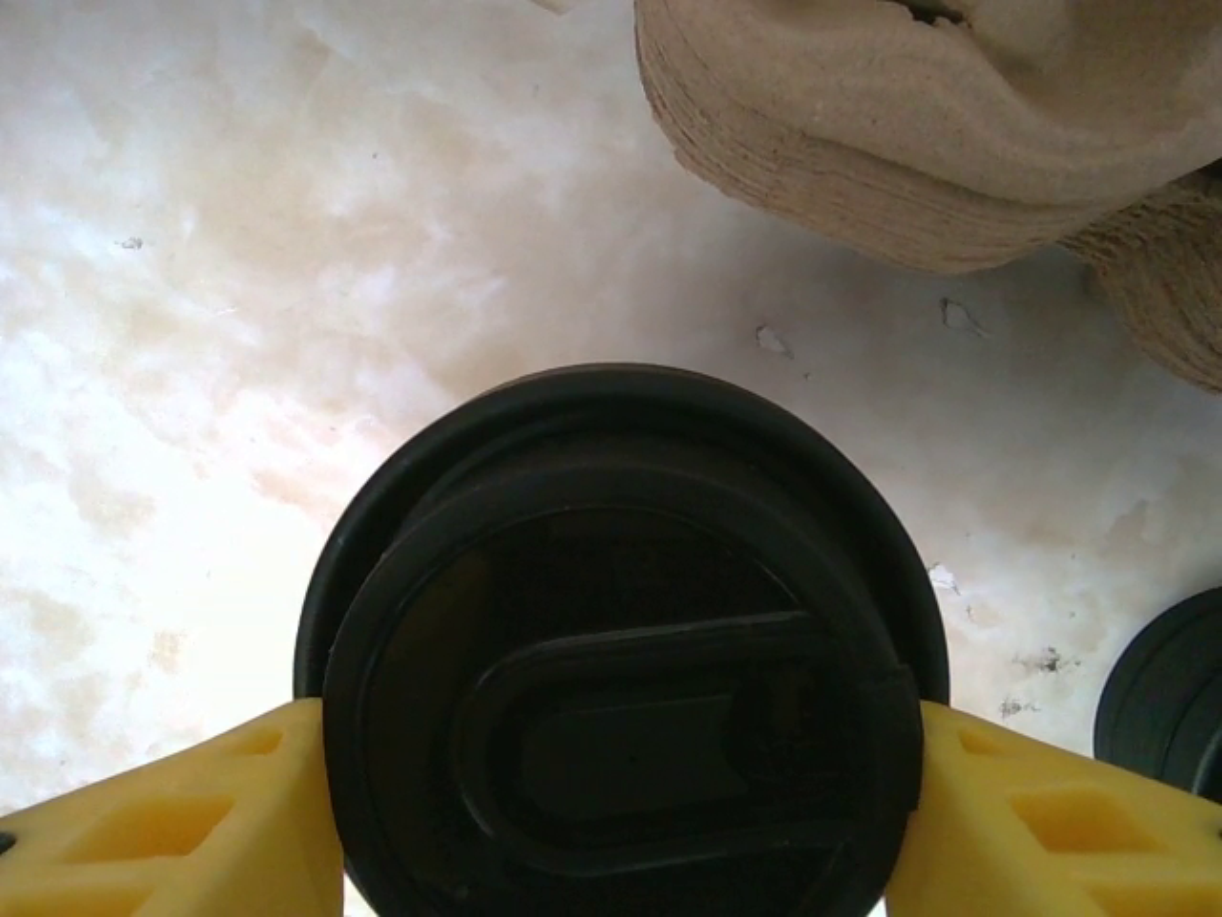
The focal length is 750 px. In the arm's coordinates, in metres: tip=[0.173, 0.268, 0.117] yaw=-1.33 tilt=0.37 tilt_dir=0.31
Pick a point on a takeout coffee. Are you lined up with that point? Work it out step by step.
Takeout coffee: at (613, 633)
Spot straight below the gripper: (616, 750)
Gap right in the image: about 0.000 m
Gap up in the image: about 0.016 m
Image right, in the arm's axes = (cos(yaw), sin(yaw)) = (cos(-1.33), sin(-1.33)) = (0.238, -0.971)
Image up, in the arm's axes = (-sin(yaw), cos(yaw)) = (0.971, 0.238)
Move = gap right * image right + gap up * image up = 0.000 * (0.238, -0.971) + 0.016 * (0.971, 0.238) = (0.016, 0.004) m
Target = tip + move = (0.173, 0.268) + (0.016, 0.004) = (0.189, 0.272) m
Distance to move = sqrt(0.016^2 + 0.004^2) = 0.016 m
Lined up (within 0.02 m)? 0.016 < 0.02, so yes
